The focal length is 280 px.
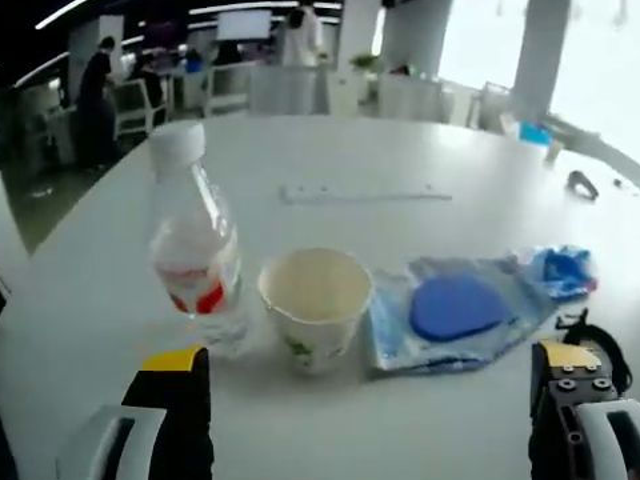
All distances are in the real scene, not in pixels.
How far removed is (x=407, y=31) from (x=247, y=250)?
5.811 meters

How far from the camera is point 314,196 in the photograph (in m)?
0.435

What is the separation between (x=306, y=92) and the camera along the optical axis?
1408 mm

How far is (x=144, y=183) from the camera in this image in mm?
469

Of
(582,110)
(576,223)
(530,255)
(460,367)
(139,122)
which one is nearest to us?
(460,367)

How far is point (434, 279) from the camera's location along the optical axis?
10.84 inches

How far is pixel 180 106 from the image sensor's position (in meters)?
3.460

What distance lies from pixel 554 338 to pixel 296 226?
343 mm

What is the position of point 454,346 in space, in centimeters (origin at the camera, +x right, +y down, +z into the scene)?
(11.6, 9.6, 21.8)

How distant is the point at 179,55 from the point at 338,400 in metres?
3.610

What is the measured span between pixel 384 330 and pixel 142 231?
0.344 m

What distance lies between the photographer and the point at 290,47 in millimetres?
2025

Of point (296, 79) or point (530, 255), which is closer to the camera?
point (530, 255)

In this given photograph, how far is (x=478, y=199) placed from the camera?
0.461 m

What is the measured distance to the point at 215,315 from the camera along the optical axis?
173 mm

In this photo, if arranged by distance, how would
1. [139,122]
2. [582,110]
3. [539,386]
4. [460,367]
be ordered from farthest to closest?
[139,122]
[582,110]
[460,367]
[539,386]

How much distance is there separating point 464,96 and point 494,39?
0.915m

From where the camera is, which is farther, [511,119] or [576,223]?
[511,119]

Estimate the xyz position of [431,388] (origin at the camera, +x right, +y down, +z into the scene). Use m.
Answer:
(0.085, 0.121, 0.192)

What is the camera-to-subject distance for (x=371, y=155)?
1.987ft

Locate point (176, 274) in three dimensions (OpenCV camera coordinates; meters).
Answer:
(-0.084, 0.020, 0.149)

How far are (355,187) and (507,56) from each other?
324.8 centimetres

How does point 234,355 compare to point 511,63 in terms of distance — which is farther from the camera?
point 511,63
